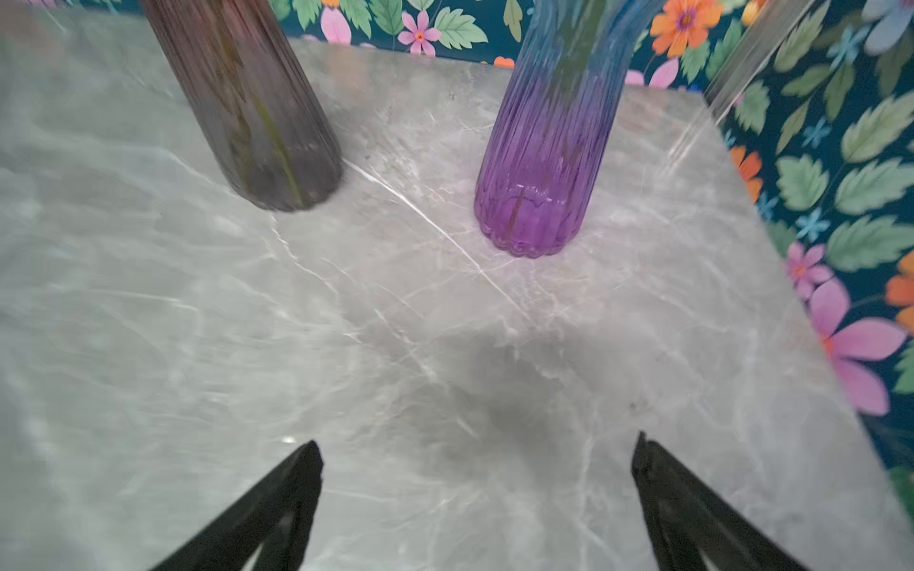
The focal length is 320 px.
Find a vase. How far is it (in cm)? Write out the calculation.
Position in the image: (255, 105)
Endpoints: (196, 118), (300, 67)
Apparent size = √((300 − 196)² + (118 − 67)²) = 116 px
Actual size ≈ 8.5 cm
Distance from the camera = focal length × actual size / apparent size = 320 × 8.5 / 116 = 23.4 cm
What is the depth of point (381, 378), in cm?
25.1
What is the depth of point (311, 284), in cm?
28.4
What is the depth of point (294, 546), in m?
0.089
